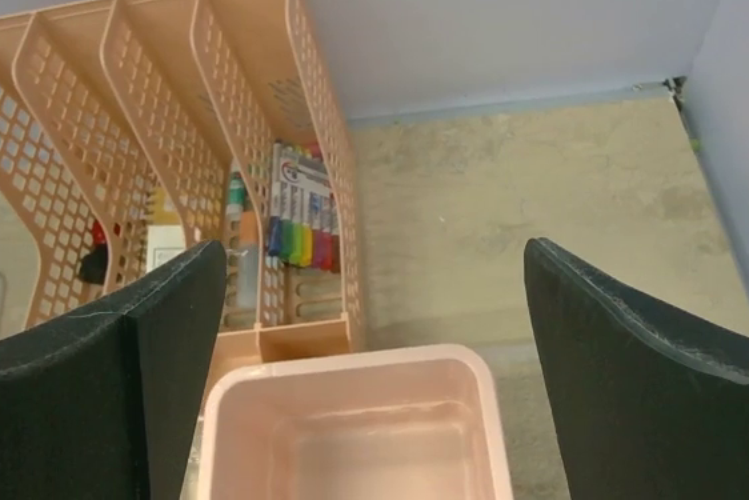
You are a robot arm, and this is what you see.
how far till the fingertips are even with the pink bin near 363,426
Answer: around 8.4 centimetres
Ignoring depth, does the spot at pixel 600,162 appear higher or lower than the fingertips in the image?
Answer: higher
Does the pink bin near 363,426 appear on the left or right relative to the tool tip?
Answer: left
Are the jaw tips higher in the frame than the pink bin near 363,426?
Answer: yes
